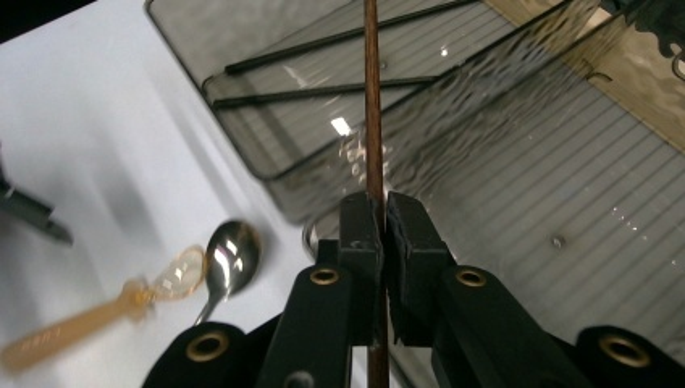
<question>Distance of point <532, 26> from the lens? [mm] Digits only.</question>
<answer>190</answer>
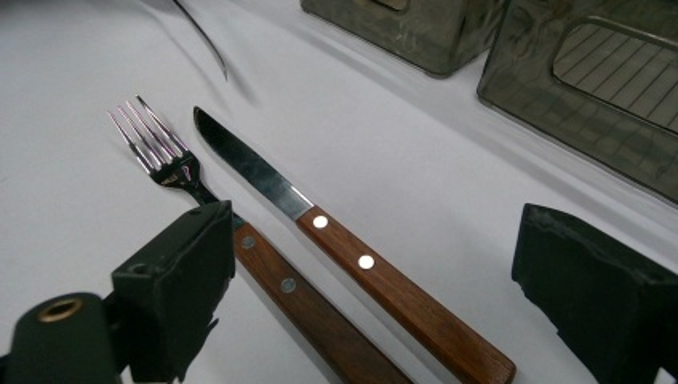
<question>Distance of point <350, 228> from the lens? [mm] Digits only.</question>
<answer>156</answer>
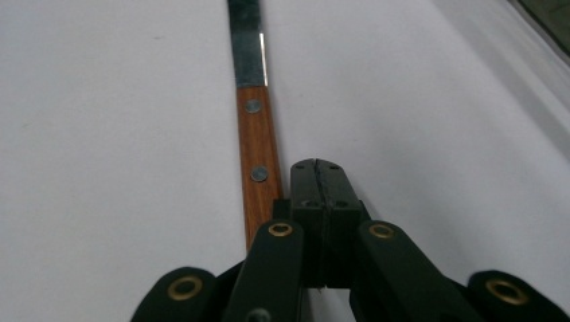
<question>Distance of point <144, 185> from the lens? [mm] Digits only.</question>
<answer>114</answer>
